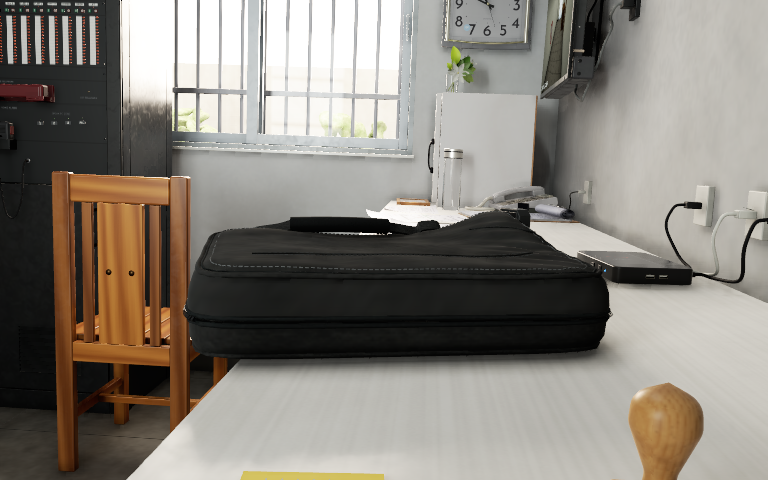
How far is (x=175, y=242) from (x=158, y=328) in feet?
0.819

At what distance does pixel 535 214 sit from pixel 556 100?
69.3 cm

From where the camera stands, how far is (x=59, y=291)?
186.7 cm

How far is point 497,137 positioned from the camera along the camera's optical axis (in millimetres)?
2409

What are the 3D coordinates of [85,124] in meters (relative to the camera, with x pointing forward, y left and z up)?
(2.252, 1.001, 0.387)

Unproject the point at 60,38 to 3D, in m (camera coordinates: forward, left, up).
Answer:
(2.223, 1.071, 0.667)

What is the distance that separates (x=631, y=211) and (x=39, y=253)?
1.912 metres

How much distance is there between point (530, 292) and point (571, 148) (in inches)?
73.91

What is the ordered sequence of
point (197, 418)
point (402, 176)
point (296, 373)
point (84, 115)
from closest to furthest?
1. point (197, 418)
2. point (296, 373)
3. point (84, 115)
4. point (402, 176)

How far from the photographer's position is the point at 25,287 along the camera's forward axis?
7.628 ft

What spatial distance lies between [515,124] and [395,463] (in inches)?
84.15

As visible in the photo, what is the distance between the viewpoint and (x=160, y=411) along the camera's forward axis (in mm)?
2403

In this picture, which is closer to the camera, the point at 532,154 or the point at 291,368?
the point at 291,368

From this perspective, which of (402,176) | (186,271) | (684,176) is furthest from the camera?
(402,176)

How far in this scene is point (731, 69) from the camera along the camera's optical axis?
1.115 metres

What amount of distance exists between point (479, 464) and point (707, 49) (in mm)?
1094

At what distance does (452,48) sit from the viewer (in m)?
2.449

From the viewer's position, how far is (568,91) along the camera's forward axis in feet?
6.876

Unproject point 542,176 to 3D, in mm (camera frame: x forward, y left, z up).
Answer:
(2672, -631, 253)

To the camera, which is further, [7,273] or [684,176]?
[7,273]

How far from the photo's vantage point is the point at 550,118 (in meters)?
2.643

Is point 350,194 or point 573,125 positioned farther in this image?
point 350,194

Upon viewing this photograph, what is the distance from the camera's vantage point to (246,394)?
48.4cm
